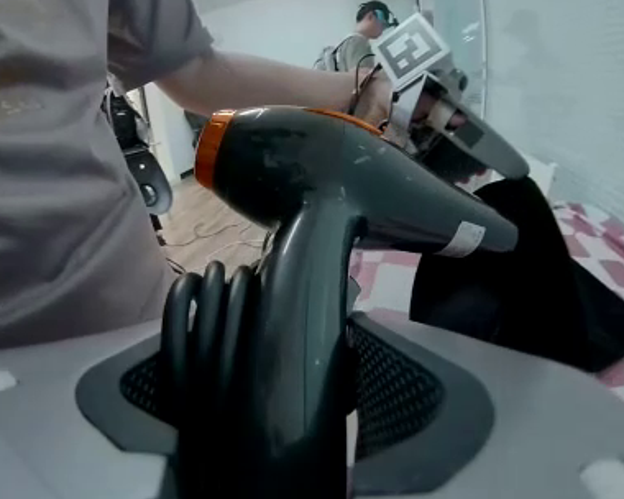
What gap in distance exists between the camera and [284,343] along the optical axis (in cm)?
9.5

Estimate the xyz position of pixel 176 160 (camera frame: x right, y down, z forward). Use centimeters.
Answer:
(-186.2, -117.5, 294.8)

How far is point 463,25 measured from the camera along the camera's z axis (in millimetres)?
1009

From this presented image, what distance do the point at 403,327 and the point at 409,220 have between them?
57mm

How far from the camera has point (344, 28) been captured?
88.67 inches

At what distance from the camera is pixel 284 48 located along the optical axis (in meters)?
2.52

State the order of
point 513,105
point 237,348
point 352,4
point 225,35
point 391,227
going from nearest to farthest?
point 237,348, point 391,227, point 513,105, point 352,4, point 225,35

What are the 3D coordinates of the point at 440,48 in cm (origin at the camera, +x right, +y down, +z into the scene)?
(12.2, -17.1, 16.4)

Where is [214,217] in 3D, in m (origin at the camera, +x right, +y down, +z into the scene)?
(-0.921, -0.282, 2.224)

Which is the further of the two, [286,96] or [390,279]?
[390,279]

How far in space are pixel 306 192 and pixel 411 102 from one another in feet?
0.54

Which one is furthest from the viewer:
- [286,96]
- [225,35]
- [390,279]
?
[225,35]

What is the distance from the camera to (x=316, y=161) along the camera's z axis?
113 mm

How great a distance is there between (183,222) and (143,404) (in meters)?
2.40

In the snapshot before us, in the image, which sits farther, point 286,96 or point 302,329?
point 286,96

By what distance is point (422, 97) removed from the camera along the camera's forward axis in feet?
0.63

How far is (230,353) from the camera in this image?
0.307 ft

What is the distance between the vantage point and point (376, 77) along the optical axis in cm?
23.1

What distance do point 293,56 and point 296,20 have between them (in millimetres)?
484

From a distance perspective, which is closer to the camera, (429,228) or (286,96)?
(429,228)

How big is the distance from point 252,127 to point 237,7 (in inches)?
154.51

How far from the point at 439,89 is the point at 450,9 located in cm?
193.6

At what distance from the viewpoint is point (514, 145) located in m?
0.82
